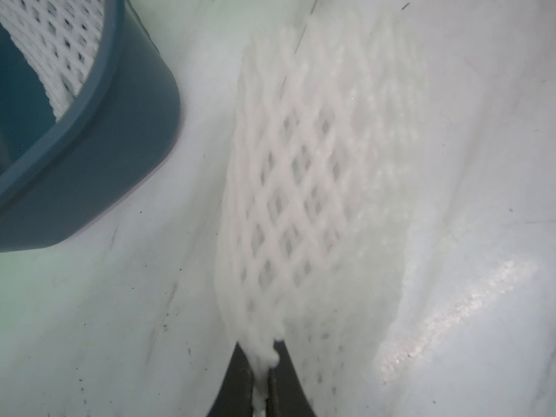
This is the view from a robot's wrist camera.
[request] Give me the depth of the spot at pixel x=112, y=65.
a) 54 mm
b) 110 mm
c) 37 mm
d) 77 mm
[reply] d
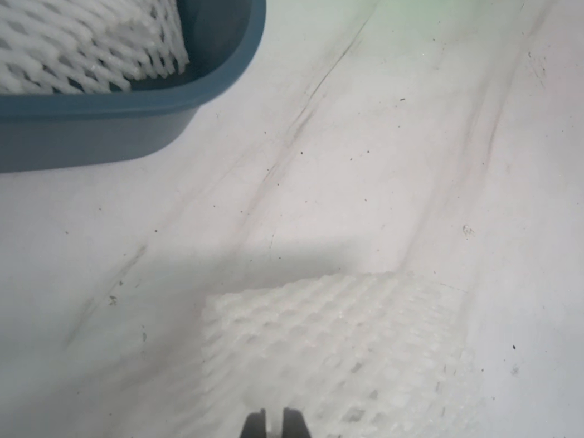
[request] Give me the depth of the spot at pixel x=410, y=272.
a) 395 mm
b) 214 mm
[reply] b
